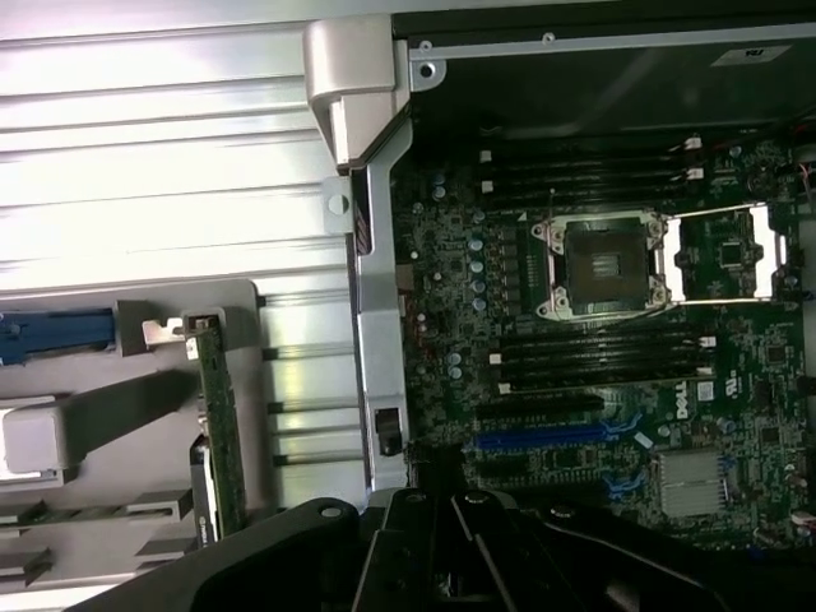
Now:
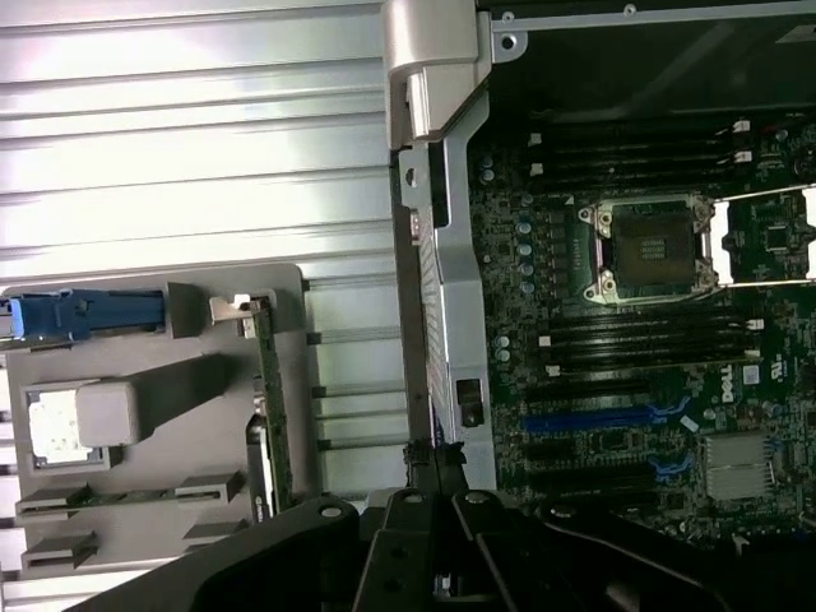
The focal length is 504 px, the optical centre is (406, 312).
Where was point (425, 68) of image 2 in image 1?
[343, 97]
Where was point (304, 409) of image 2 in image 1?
[258, 426]
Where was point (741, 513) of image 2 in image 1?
[696, 529]
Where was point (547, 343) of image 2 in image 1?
[498, 361]
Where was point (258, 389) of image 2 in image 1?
[201, 409]
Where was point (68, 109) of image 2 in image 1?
[22, 124]
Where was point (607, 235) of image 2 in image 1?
[560, 251]
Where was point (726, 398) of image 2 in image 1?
[680, 414]
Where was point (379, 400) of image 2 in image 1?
[335, 416]
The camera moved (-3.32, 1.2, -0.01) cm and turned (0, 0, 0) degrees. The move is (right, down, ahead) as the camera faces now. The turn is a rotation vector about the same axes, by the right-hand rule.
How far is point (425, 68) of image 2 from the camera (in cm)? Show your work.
Match in image 1: (343, 97)
Lens distortion: small
With the camera's turn undone = (343, 97) rotated by (0, 0, 0) degrees = (343, 97)
Parallax in x = 343 - 425 = -82 px
Pixels from centre = 343 - 406 = -63 px
Depth = (focal length * move right - pixels from centre * move ahead) / parallax = (504 * (-3.32) - (-63) * (-0.01)) / (-82) = (-1673.28 - 0.63) / (-82) = -1673.91 / (-82) = 20.4 cm
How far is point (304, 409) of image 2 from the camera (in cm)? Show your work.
Match in image 1: (258, 426)
Lens distortion: small
With the camera's turn undone = (258, 426) rotated by (0, 0, 0) degrees = (258, 426)
Parallax in x = 258 - 304 = -46 px
Pixels from centre = 258 - 406 = -148 px
Depth = (focal length * move right - pixels from centre * move ahead) / parallax = (504 * (-3.32) - (-148) * (-0.01)) / (-46) = (-1673.28 - 1.48) / (-46) = -1674.76 / (-46) = 36.4 cm
